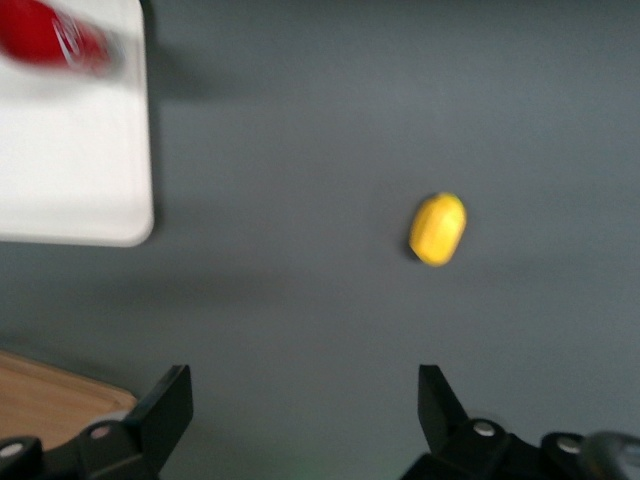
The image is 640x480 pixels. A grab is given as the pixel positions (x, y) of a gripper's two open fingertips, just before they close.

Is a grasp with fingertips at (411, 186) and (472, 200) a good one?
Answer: No

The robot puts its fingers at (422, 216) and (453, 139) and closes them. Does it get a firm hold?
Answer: No

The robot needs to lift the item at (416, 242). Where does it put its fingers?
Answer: [[418, 260], [449, 189]]

